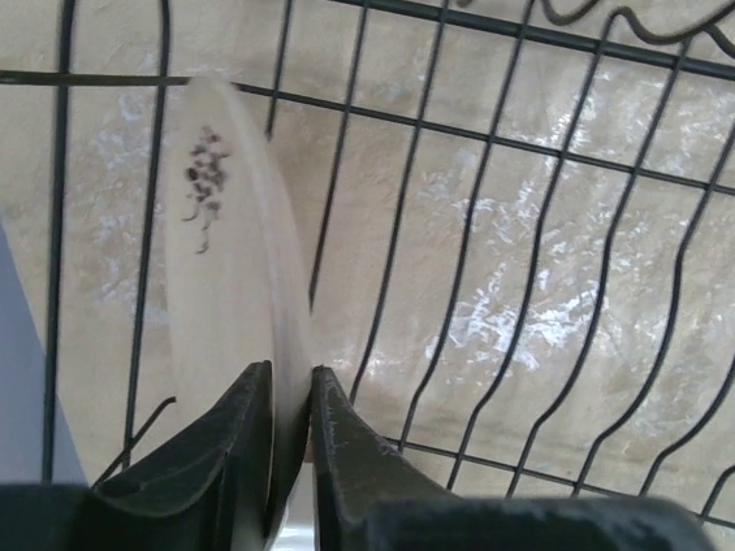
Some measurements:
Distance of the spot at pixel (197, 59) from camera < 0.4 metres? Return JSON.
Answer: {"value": true}
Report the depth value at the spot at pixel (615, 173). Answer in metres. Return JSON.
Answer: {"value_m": 0.228}
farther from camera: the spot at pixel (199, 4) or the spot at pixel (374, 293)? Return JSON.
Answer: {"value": "spot at pixel (374, 293)"}
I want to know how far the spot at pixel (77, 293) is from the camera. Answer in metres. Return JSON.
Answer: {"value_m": 0.254}
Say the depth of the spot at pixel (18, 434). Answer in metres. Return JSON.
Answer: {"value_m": 0.275}
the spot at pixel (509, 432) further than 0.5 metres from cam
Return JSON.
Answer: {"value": false}
